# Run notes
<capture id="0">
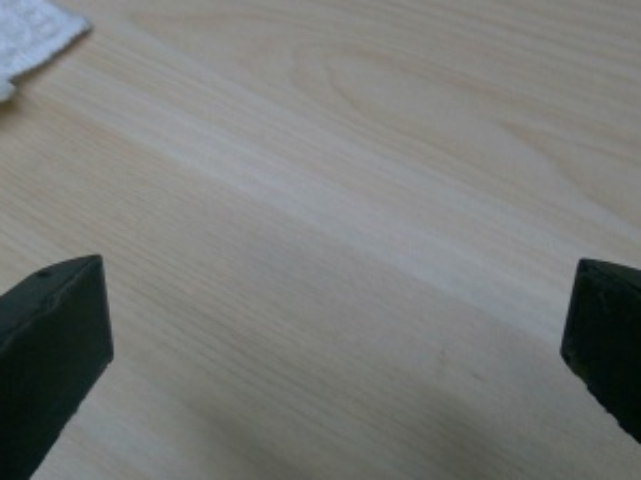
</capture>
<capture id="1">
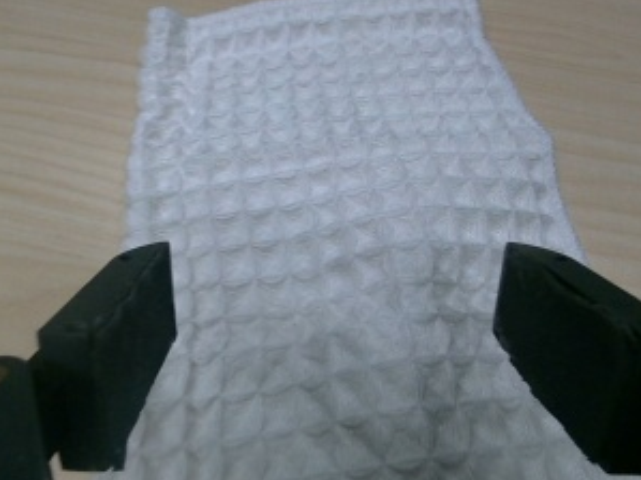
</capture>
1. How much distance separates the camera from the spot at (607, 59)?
Maybe 205 mm.
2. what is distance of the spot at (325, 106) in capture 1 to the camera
Somewhere near 181 mm.
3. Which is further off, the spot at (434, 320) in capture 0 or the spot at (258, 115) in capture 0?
The more distant is the spot at (258, 115) in capture 0.
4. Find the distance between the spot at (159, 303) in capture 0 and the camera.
Approximately 133 mm.
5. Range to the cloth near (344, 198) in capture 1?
Roughly 160 mm.
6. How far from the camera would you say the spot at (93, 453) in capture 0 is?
Maybe 111 mm.
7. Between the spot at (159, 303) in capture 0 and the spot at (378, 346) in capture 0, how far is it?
They're about 63 mm apart.
